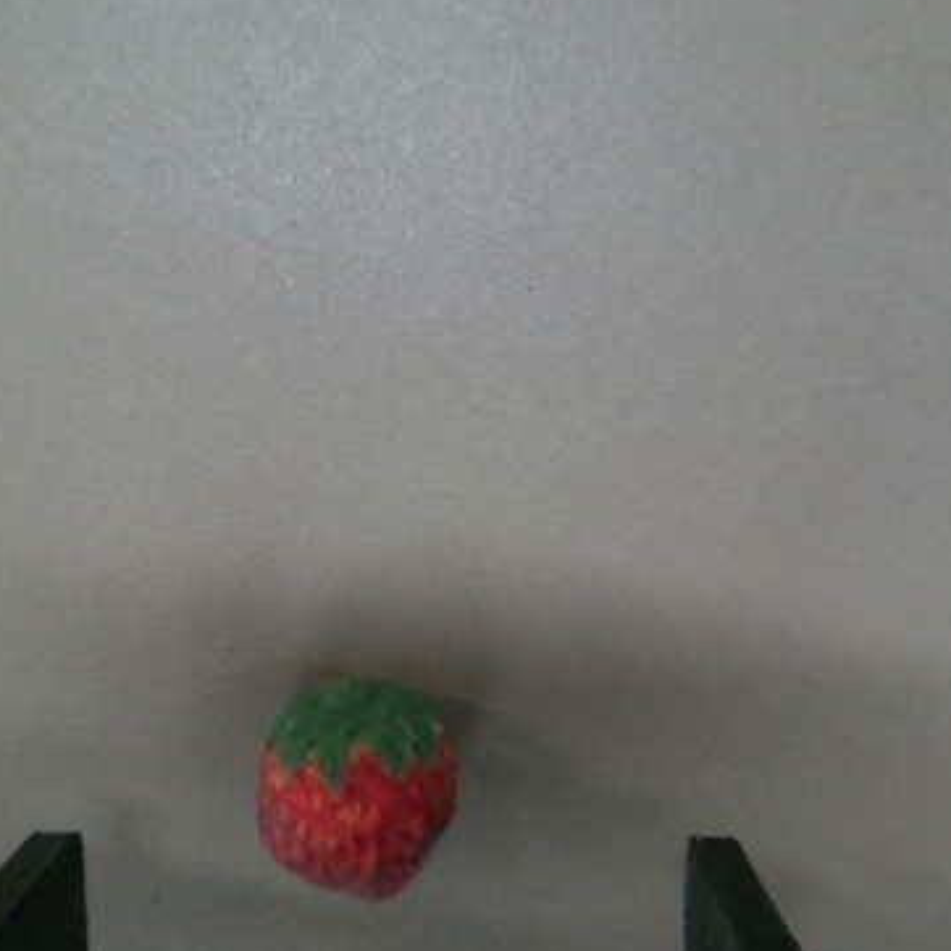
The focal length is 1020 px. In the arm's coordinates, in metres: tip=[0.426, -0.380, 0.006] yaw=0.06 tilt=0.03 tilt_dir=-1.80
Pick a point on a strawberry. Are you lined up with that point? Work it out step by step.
Strawberry: at (358, 757)
Where the gripper would land: (388, 858)
Error right in the picture ≈ -0.004 m
Error up in the picture ≈ 0.022 m
Picture right, in the arm's axes = (cos(yaw), sin(yaw)) = (cos(0.06), sin(0.06)) = (0.998, 0.060)
Picture up, in the arm's axes = (-sin(yaw), cos(yaw)) = (-0.060, 0.998)
Move = error right · picture right + error up · picture up = -0.004 · (0.998, 0.060) + 0.022 · (-0.060, 0.998) = (-0.005, 0.022) m
Target = tip + move = (0.426, -0.380) + (-0.005, 0.022) = (0.421, -0.358) m
Length of the move = √((-0.005)² + 0.022²) = 0.023 m
Lined up (within 0.02 m)? 0.023 ≥ 0.02, so no
